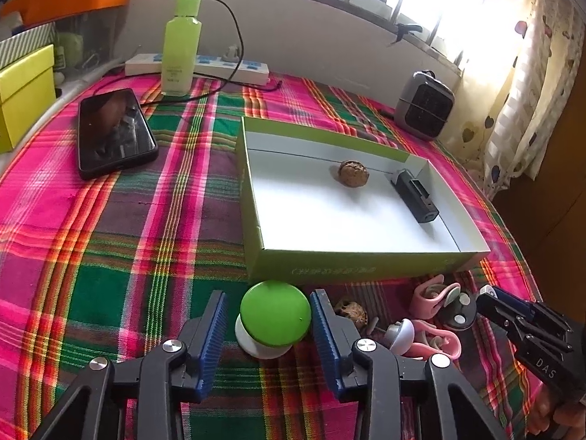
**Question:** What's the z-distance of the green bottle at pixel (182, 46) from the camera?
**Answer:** 0.242 meters

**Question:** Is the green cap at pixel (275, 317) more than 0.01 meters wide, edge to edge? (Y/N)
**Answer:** Y

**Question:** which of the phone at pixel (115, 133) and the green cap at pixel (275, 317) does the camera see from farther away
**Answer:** the phone

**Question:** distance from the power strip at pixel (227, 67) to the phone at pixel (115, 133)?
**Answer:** 0.245 meters

